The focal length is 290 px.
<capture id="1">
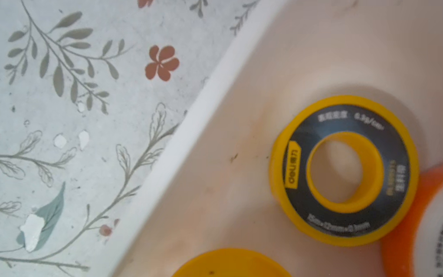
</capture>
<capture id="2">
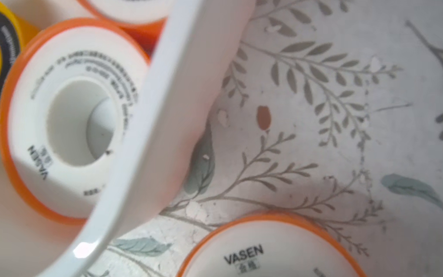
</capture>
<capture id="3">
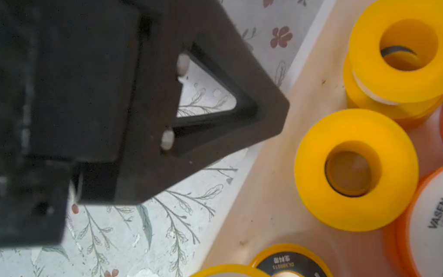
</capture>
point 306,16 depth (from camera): 0.227 metres
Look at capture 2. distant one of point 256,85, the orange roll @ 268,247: Point 256,85
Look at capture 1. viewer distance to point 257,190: 0.130 metres
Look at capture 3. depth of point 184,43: 0.081 metres
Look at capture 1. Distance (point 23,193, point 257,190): 0.115 metres
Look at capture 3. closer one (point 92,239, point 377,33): Point 377,33
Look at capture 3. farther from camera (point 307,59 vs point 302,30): Point 302,30
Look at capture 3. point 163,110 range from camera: 0.083 metres
